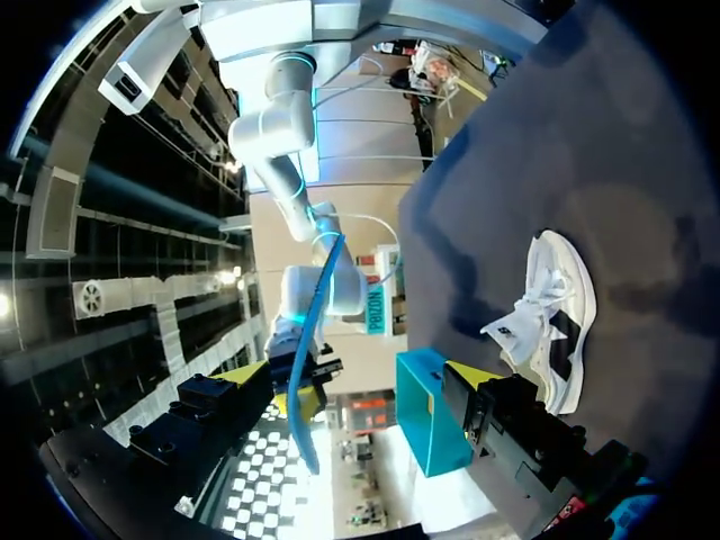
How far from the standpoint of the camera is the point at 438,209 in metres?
0.707

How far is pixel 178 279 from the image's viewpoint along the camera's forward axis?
4.245 m

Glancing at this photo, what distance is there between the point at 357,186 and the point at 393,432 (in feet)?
16.169

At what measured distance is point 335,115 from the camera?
7.120ft

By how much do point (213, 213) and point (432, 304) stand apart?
648.4 cm

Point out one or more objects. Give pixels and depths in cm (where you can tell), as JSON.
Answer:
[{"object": "insole", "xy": [303, 357]}, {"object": "shoe", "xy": [550, 322], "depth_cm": 22.9}, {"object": "open box", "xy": [428, 411]}]

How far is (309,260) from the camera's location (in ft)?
7.687

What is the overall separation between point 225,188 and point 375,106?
5.547 m

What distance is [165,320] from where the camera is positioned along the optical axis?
3755 mm

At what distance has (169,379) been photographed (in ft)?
11.436

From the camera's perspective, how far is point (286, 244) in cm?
227.4

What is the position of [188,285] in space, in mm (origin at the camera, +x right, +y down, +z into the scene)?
(-4012, 225, 4596)

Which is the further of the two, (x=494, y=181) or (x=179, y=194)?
(x=179, y=194)

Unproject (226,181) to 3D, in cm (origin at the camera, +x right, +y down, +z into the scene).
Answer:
(-385.1, -275.6, 582.5)

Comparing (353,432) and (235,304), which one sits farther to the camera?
(235,304)

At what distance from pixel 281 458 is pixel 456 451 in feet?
23.835

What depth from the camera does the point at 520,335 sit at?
22.3 cm

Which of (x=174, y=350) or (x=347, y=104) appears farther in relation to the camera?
(x=174, y=350)
